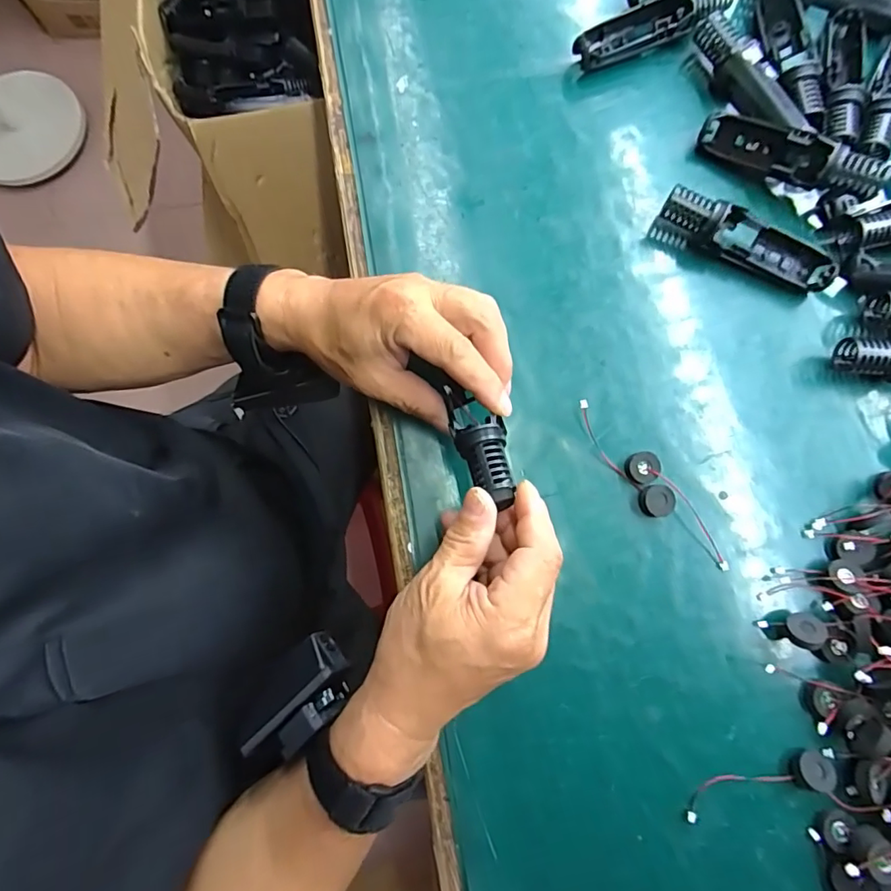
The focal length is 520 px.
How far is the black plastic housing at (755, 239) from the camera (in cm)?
36.5
